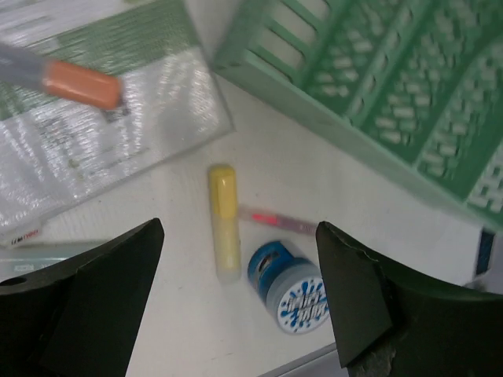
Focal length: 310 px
> In this image, is the thin pink pen at pixel (275,221) less than 0.4 m from the tips of the fingers? Yes or no?
Yes
> Figure out whether the blue-capped bottle at pixel (292,297) lies left or right of the hand.
right
> Sideways distance, fingertips to the yellow marker at pixel (223,220)? Answer in m. Roughly is fine.
left by 0.02
> How much more forward travel do the fingers need to be level with the yellow marker at pixel (223,220)? Answer in m. Roughly is fine.
0.08
